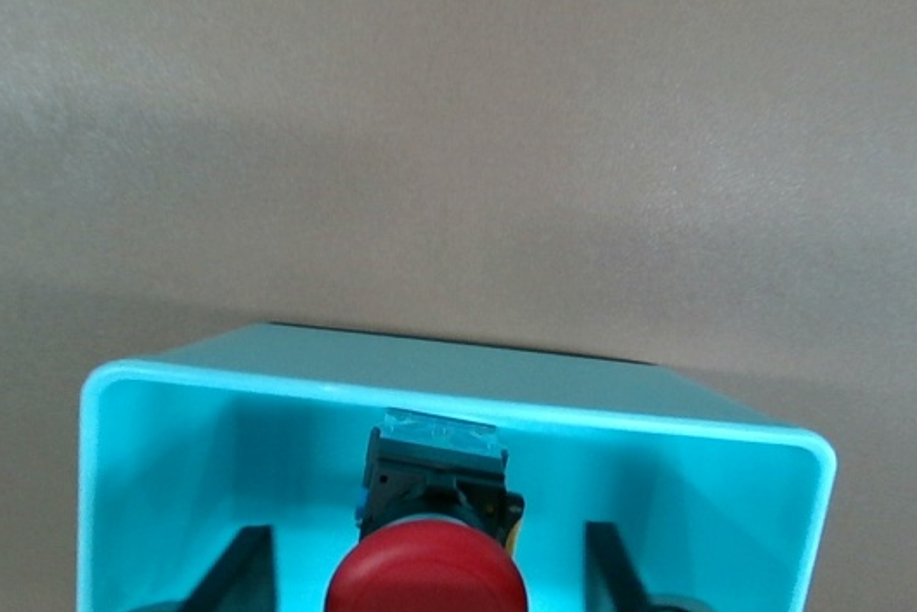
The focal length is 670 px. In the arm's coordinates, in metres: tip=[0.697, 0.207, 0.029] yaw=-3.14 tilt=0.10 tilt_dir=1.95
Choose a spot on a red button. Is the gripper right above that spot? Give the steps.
Red button: at (427, 611)
Spot straight below the gripper: (431, 551)
Offset right in the image ≈ 0.001 m
Offset up in the image ≈ 0.014 m, after correcting for the viewing angle (in raw pixels, the point is below the landing spot)
Image right, in the arm's axes = (cos(yaw), sin(yaw)) = (cos(-3.14), sin(-3.14)) = (-1.000, -0.002)
Image up, in the arm's axes = (-sin(yaw), cos(yaw)) = (0.002, -1.000)
Move = offset right × image right + offset up × image up = 0.001 × (-1.000, -0.002) + 0.014 × (0.002, -1.000) = (-0.001, -0.014) m
New position = tip + move = (0.697, 0.207) + (-0.001, -0.014) = (0.696, 0.193) m
Length of the move = √((-0.001)² + (-0.014)²) = 0.014 m
Lined up (within 0.02 m)? 0.014 < 0.02, so yes
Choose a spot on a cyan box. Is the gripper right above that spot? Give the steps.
Cyan box: at (434, 377)
Spot straight below the gripper: (431, 551)
Offset right in the image ≈ 0.002 m
Offset up in the image ≈ 0.049 m
Image right, in the arm's axes = (cos(yaw), sin(yaw)) = (cos(-3.14), sin(-3.14)) = (-1.000, -0.002)
Image up, in the arm's axes = (-sin(yaw), cos(yaw)) = (0.002, -1.000)
Move = offset right × image right + offset up × image up = 0.002 × (-1.000, -0.002) + 0.049 × (0.002, -1.000) = (-0.002, -0.049) m
New position = tip + move = (0.697, 0.207) + (-0.002, -0.049) = (0.695, 0.158) m
Length of the move = √((-0.002)² + (-0.049)²) = 0.049 m
Lined up (within 0.02 m)? 0.049 ≥ 0.02, so no
